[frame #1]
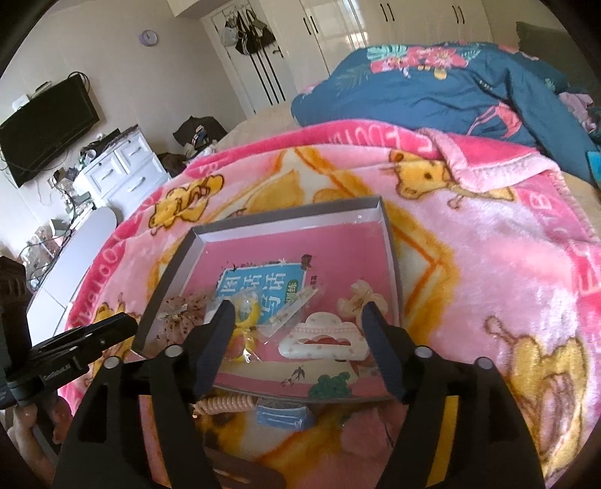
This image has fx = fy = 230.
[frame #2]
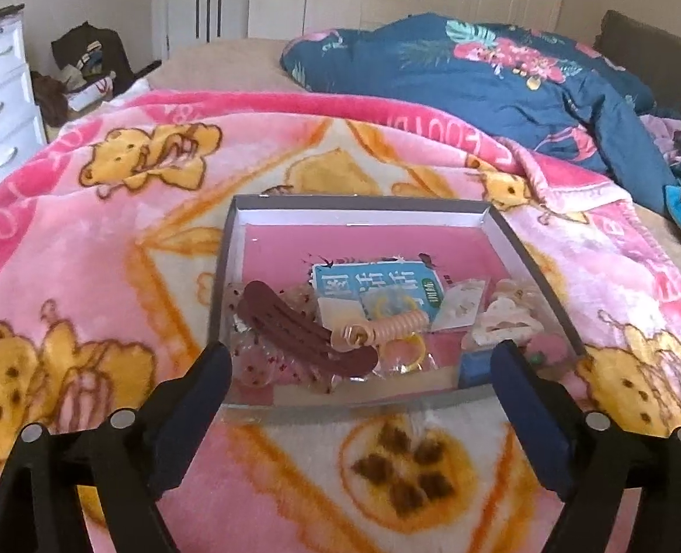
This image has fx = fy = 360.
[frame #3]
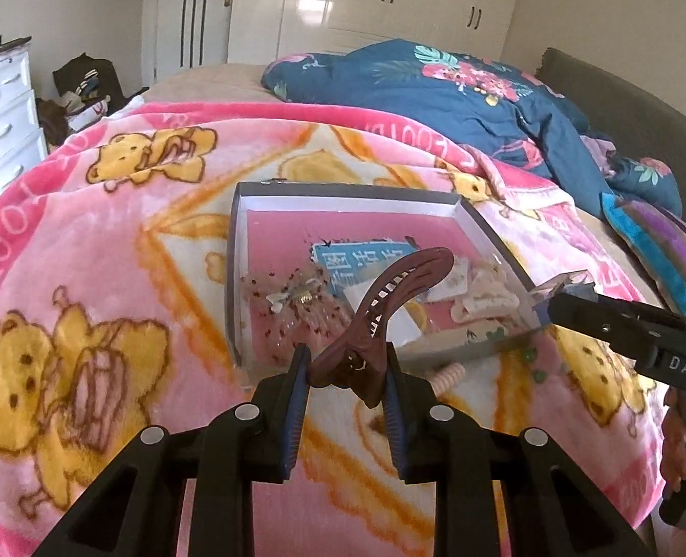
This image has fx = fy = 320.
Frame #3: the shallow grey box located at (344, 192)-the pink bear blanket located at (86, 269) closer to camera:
the pink bear blanket
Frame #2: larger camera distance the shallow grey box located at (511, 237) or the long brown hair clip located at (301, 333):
the shallow grey box
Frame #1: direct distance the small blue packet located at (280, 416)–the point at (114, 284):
48 cm
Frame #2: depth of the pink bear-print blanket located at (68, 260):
30 cm
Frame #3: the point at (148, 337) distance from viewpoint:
22 cm
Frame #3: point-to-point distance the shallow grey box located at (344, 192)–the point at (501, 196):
30 cm
